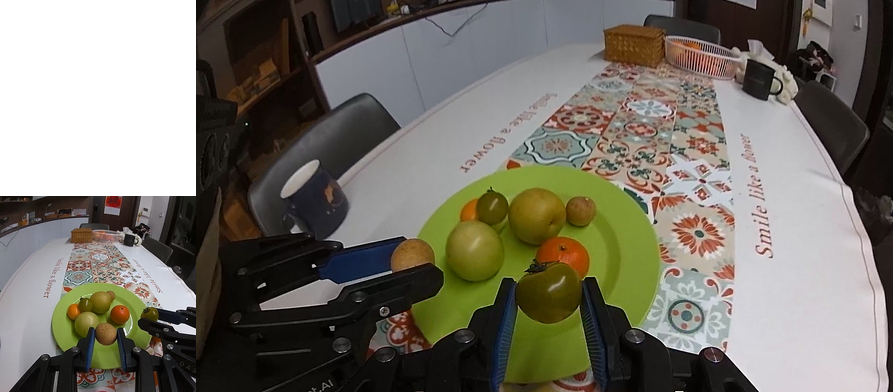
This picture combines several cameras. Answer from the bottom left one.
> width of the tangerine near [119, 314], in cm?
4.1 cm
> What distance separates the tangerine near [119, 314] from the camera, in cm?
20.2 cm
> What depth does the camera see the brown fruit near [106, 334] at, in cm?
10.2 cm
